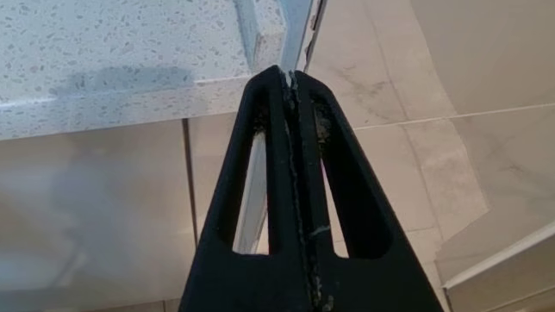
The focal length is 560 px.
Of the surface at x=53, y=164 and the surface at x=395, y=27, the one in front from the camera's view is the surface at x=395, y=27.
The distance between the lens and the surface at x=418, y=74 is 317 mm.
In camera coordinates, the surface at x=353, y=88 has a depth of 317 mm.
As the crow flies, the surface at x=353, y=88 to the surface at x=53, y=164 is 222 mm.
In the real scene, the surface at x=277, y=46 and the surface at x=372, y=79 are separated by 58 mm, point to point.
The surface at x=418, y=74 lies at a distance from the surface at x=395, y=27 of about 61 mm.
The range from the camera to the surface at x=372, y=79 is 310 mm.
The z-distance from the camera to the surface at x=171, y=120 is 330 mm.
